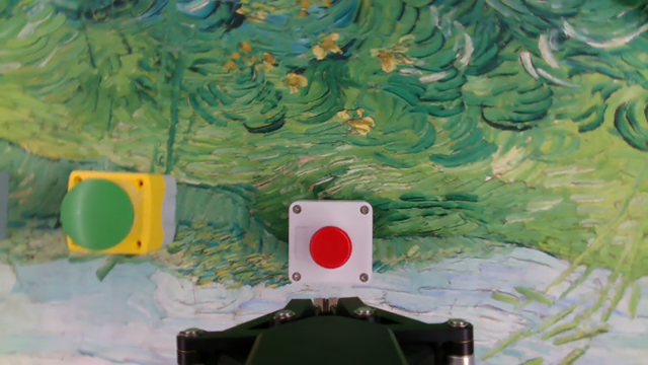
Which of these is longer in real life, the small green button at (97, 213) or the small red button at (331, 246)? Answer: the small green button
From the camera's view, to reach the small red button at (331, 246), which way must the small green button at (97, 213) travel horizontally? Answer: right
